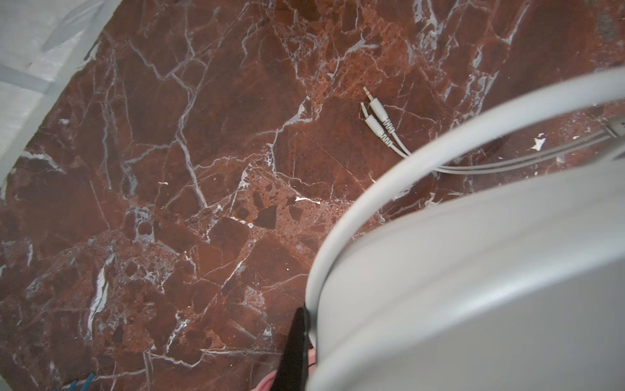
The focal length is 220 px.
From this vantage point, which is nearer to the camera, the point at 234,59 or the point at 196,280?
the point at 234,59

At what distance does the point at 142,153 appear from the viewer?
0.833 ft

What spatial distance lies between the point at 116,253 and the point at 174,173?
12.8 centimetres

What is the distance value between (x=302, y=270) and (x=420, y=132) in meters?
0.181

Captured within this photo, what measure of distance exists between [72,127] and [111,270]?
0.555 ft

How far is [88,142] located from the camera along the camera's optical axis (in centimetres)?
26.2

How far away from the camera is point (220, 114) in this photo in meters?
0.237

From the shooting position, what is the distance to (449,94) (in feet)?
0.679

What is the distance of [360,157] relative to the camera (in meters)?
0.223

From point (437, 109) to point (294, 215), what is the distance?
0.172m

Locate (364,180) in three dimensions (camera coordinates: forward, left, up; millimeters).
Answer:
(225, -54, 14)

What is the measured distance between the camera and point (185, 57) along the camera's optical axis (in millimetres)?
235

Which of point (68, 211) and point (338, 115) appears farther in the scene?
point (68, 211)

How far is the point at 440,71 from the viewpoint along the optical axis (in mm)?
206

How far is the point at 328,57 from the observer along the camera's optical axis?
217mm

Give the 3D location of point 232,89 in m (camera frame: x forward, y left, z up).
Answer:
(0.232, 0.083, 0.104)

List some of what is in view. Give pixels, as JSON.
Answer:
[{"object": "white earcup", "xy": [474, 287]}]

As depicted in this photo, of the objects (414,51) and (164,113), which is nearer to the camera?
(414,51)
